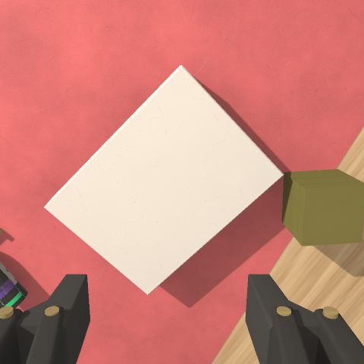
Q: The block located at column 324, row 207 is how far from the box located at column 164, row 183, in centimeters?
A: Around 10.9 centimeters.
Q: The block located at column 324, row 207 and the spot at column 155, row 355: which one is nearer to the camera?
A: The block located at column 324, row 207 is nearer.
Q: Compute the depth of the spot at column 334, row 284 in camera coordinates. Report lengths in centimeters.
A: Looks like 31.2 centimeters.
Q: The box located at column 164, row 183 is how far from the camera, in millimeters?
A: Maybe 249 millimeters.
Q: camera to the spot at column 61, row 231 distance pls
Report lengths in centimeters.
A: Depth: 28.1 centimeters.
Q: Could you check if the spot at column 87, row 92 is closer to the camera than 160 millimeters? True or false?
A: false
